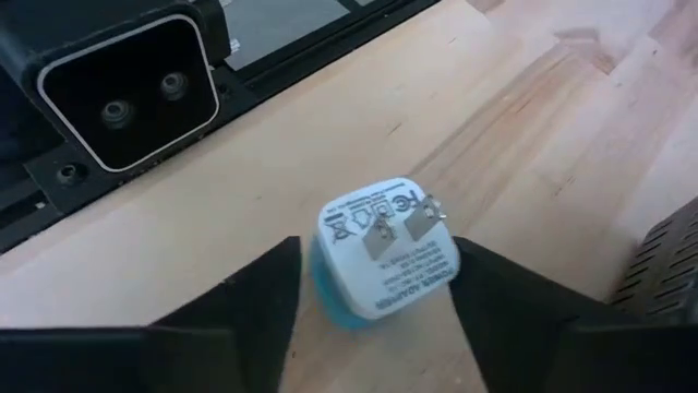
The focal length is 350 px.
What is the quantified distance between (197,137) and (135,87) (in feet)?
0.117

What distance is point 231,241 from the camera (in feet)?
0.409

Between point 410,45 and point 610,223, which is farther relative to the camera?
point 410,45

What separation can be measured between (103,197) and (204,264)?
1.74 inches

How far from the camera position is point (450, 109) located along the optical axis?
0.170m

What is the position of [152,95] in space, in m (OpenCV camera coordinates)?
(-0.058, -0.030, 0.105)

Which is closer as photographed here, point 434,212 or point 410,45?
point 434,212

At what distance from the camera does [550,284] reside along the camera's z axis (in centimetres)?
7.5

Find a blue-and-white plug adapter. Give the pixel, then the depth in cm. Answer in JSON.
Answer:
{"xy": [381, 246], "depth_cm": 9.2}

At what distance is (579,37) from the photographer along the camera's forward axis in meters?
0.216

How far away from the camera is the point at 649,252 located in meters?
0.123

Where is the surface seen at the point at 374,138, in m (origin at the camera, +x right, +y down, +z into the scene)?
(0.012, -0.025, 0.155)

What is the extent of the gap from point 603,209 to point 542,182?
0.099 feet

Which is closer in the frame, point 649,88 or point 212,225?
point 212,225

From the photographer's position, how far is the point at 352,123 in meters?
0.157

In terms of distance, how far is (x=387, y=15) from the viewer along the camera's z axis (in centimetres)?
19.2

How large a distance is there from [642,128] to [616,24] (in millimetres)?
88

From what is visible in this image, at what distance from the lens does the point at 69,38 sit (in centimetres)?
8.4
